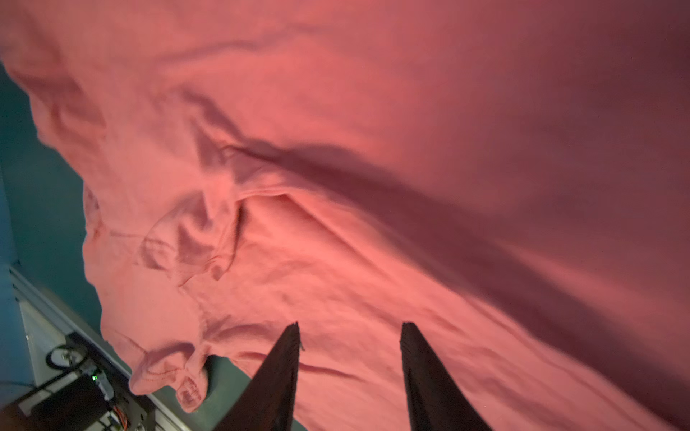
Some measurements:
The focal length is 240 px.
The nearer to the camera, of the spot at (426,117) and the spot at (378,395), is the spot at (426,117).
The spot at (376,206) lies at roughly 139 mm from the camera.
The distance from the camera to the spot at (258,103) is 151 mm.
